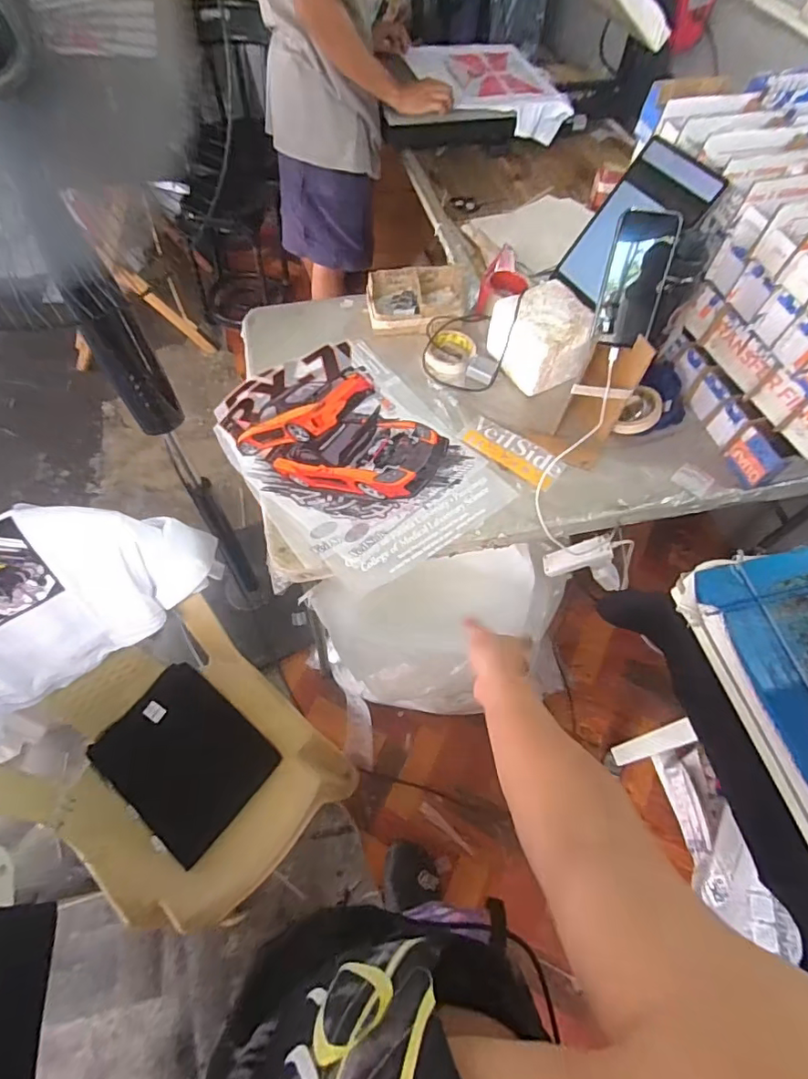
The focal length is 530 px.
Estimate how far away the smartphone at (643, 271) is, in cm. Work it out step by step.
Edge pixels: (654, 211), (614, 348)
Physical span across the line of sight ≈ 19.6 cm
Apparent span = √((654 - 614)² + (348 - 211)²) = 143 px
Distance from the camera = focal length · physical span / apparent span = 530 · 19.6 / 143 = 72.6 cm
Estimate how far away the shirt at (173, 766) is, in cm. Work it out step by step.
Edge pixels: (129, 707), (237, 816)
Physical span across the line of sight ≈ 27.0 cm
Apparent span = √((237 - 129)² + (816 - 707)²) = 153 px
Distance from the camera = focal length · physical span / apparent span = 530 · 27.0 / 153 = 93.5 cm
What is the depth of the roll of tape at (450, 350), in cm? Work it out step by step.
Edge pixels: (424, 353), (475, 353)
Physical span across the line of sight ≈ 9.7 cm
Apparent span = 475 - 424 = 51 px
Distance from the camera = focal length · physical span / apparent span = 530 · 9.7 / 51 = 100.8 cm
